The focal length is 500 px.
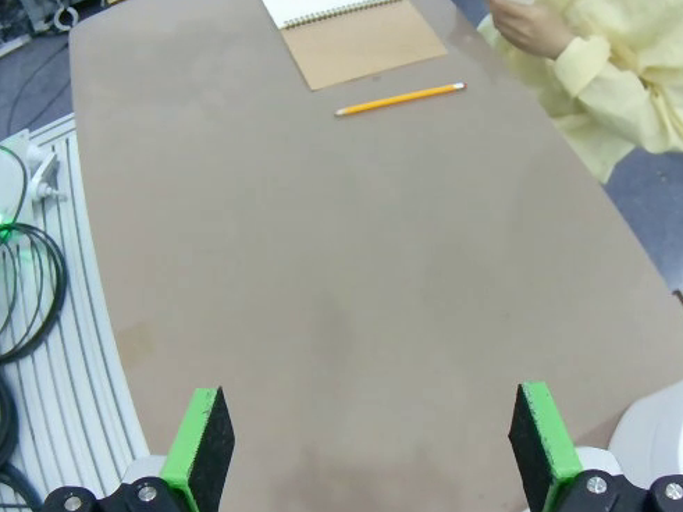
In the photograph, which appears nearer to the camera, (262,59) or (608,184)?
(262,59)

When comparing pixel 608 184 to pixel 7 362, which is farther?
pixel 608 184

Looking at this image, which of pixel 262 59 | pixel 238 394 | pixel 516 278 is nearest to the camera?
pixel 238 394

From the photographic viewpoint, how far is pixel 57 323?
25.53 inches

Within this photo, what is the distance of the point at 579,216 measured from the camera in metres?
0.553

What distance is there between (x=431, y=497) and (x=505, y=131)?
0.442 m

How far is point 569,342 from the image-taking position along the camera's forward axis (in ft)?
1.601

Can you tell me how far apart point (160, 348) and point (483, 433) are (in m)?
0.333

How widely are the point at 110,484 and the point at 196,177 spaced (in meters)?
0.403

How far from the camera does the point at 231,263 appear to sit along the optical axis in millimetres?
532

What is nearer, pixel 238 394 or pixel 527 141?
pixel 238 394

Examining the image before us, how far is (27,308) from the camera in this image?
25.77 inches

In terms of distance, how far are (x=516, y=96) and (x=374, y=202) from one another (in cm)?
26.3

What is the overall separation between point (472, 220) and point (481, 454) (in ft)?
0.832

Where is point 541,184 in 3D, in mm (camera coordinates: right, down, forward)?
(240, -87, 572)

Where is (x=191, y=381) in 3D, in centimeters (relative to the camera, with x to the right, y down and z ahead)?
(-15.0, 12.4, 47.8)

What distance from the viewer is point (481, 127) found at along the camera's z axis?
23.94 inches

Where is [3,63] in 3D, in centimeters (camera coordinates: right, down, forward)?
(-167.8, -93.5, 196.8)

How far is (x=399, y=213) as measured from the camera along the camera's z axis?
555 millimetres

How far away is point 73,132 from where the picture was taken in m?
0.783

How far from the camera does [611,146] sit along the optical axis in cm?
76.5

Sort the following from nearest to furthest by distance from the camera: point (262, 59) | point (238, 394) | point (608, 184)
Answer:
point (238, 394) < point (262, 59) < point (608, 184)

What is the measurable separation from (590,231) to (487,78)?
0.843ft
